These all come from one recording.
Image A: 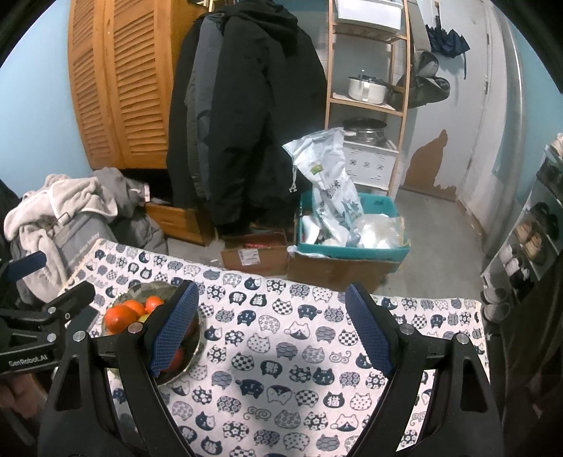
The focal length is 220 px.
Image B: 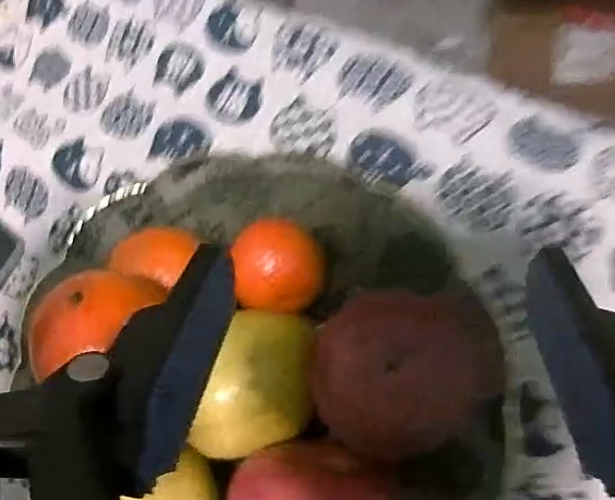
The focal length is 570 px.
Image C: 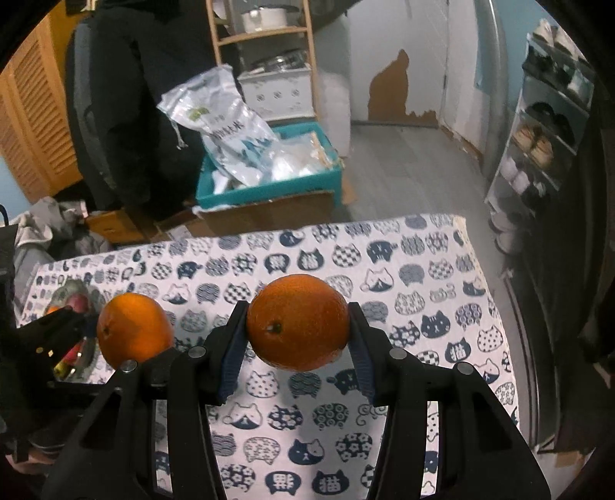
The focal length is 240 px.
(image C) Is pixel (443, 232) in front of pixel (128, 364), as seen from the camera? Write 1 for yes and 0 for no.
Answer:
0
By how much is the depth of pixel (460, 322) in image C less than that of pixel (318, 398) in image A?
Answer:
3.7 cm.
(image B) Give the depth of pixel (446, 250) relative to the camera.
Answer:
27.2 cm.
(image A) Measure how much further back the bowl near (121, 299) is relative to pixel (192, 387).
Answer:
9.9 cm.
